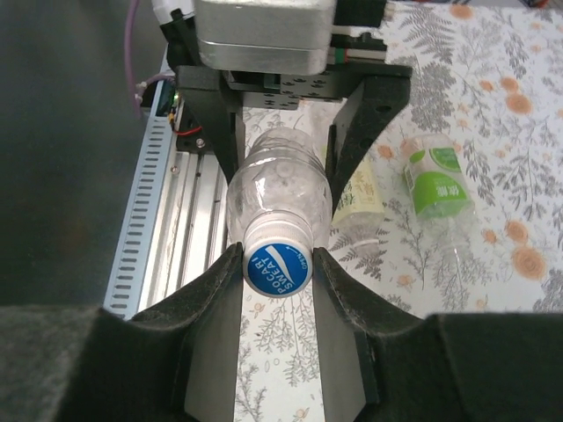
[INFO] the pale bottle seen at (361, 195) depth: 40.1 cm
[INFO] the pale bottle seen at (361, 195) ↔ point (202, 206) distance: 20.2 cm
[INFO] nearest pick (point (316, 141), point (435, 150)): point (435, 150)
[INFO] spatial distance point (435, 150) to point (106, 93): 47.9 cm
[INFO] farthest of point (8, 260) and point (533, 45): point (533, 45)
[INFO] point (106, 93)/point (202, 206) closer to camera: point (202, 206)
